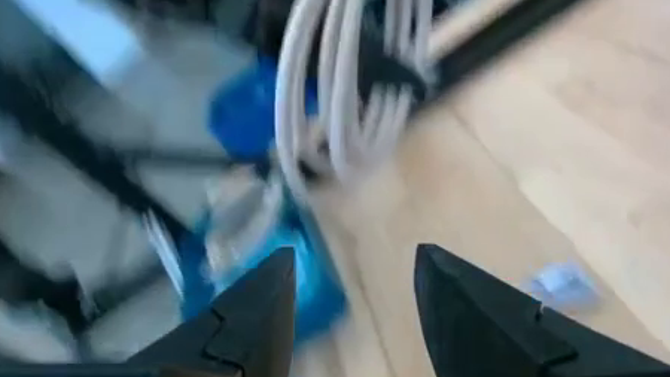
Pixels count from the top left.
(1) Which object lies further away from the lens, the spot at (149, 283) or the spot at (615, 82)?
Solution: spot at (149, 283)
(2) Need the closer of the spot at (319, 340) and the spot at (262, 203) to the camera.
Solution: spot at (319, 340)
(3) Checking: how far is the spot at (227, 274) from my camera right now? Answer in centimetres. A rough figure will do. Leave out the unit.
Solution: 58
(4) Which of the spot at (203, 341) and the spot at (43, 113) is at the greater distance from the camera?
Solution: spot at (43, 113)
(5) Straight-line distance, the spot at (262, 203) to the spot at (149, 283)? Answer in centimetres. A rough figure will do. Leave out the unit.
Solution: 27
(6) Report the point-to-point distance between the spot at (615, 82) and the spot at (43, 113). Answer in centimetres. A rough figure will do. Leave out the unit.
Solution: 65
